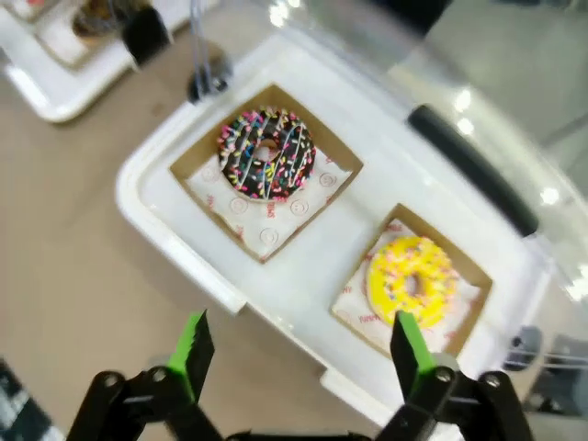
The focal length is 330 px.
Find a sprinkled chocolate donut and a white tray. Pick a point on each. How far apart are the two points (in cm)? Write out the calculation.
Sprinkled chocolate donut: pixel (270, 178), depth ~ 29.7 cm
White tray: pixel (292, 289), depth ~ 31.3 cm
Difference in the image plane ~ 10.5 cm
Depth difference = 31.3 - 29.7 = 1.6 cm
Straight-line distance = sqrt(difference in the image plane**2 + depth difference**2) = sqrt(10.5**2 + 1.6**2) = 10.6 cm
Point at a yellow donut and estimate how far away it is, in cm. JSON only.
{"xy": [411, 256], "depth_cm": 29.9}
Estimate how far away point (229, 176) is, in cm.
29.7
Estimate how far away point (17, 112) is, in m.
0.316
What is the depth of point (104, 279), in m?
0.299
